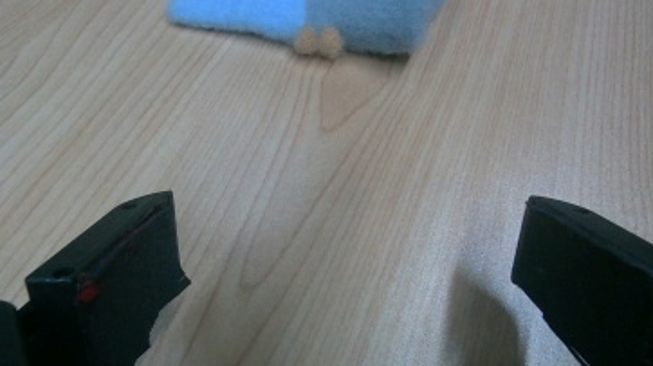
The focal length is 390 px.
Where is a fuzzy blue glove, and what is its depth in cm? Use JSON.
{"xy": [327, 18], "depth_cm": 14.4}
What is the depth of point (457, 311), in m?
0.101
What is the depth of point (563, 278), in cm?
7.6
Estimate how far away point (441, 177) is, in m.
0.122
